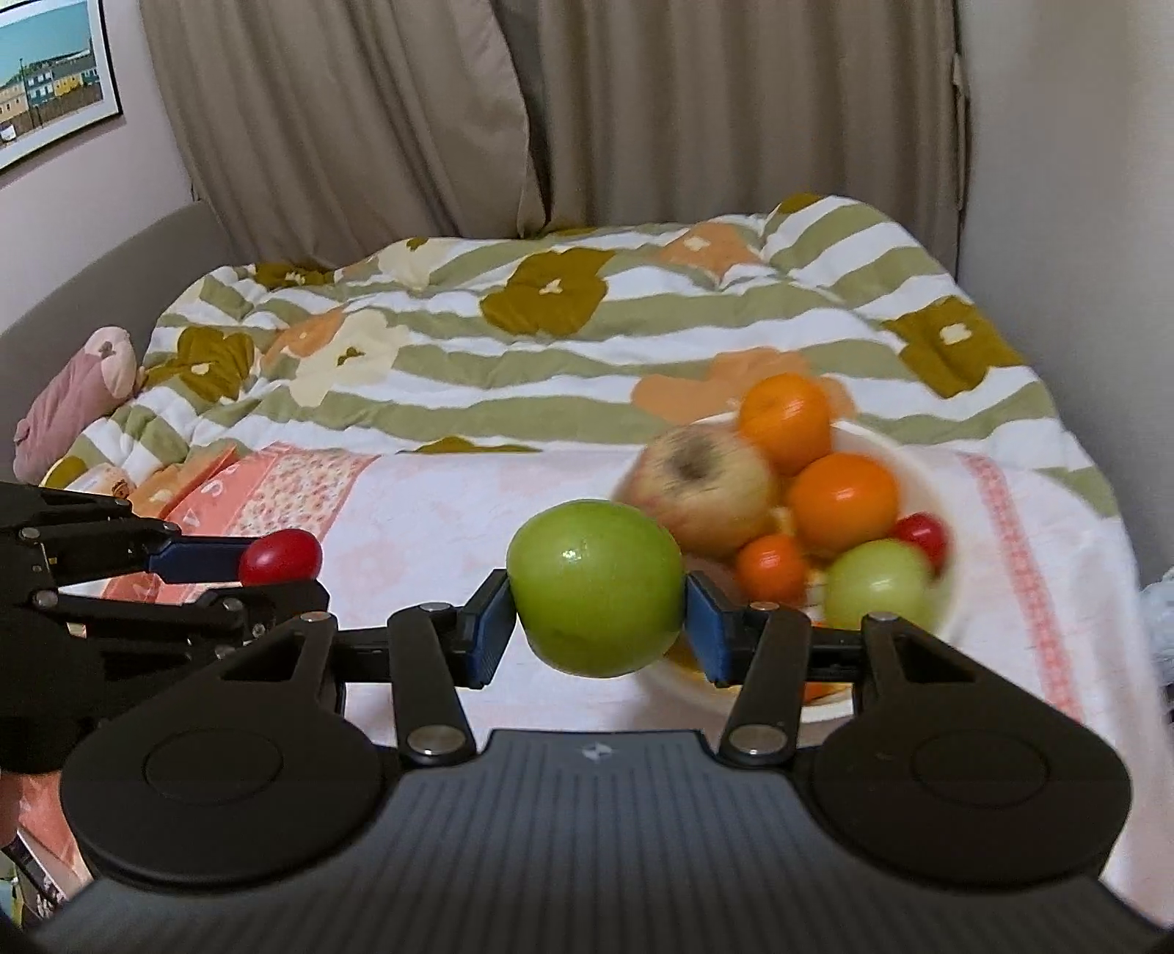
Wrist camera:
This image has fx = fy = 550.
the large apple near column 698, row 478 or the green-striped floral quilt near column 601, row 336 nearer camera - the large apple
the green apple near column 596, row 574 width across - 4.2cm
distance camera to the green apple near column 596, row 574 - 12.2cm
